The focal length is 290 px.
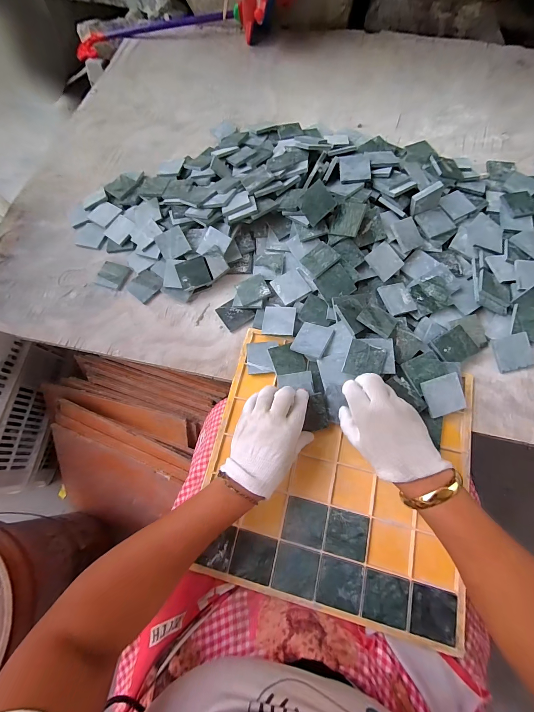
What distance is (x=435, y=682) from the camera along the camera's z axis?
30.0 centimetres

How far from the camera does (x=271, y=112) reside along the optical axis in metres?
0.626

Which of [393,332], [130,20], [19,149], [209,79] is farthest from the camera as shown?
[19,149]

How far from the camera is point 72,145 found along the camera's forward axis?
1.958ft

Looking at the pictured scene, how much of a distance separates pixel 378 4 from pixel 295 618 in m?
1.202

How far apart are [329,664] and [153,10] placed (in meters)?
1.410

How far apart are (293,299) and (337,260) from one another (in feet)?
0.278

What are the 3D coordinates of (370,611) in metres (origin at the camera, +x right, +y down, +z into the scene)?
(0.116, 0.285, 0.327)

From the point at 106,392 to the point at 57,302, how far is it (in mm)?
219

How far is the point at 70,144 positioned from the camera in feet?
1.957

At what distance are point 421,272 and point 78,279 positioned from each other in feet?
1.845

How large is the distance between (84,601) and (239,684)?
0.152 metres

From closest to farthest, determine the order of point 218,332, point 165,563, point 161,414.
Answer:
point 165,563 < point 218,332 < point 161,414

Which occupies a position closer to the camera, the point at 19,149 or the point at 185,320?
the point at 185,320

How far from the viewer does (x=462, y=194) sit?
0.486 m

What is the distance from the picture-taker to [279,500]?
375 mm

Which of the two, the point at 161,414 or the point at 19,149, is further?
the point at 19,149

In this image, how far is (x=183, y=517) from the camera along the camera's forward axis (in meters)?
0.304

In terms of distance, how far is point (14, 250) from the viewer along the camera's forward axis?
1.721 feet

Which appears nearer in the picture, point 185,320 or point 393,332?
point 393,332

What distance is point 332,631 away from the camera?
1.027 feet

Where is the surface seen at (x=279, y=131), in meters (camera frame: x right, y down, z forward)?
(0.024, -0.443, 0.579)

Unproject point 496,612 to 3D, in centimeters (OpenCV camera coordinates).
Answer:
(19.6, 21.9, 24.9)
